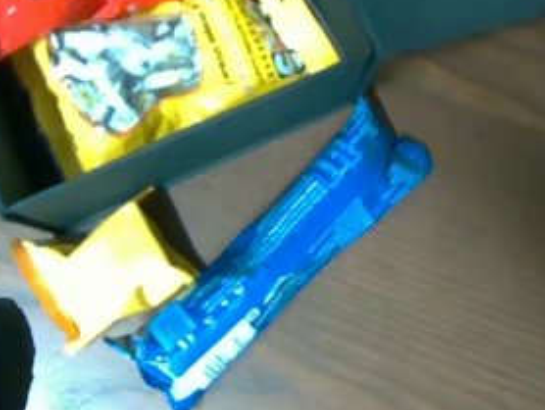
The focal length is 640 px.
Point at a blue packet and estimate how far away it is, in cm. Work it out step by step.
Location: (367, 169)
Opposite edges: (145, 381), (397, 139)
Size in pixels = √((397 - 145)² + (381 - 139)²) = 349 px
Actual size ≈ 16.9 cm
Distance from the camera = focal length · actual size / size in pixels = 640 · 16.9 / 349 = 31.0 cm
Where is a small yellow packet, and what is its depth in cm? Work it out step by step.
Location: (102, 279)
Opposite edges: (40, 300), (157, 236)
Size in pixels = √((157 - 40)² + (300 - 236)²) = 133 px
Actual size ≈ 6.4 cm
Distance from the camera = focal length · actual size / size in pixels = 640 · 6.4 / 133 = 30.8 cm
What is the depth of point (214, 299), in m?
0.292
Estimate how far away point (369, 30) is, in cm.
29.1
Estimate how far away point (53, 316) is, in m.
0.306
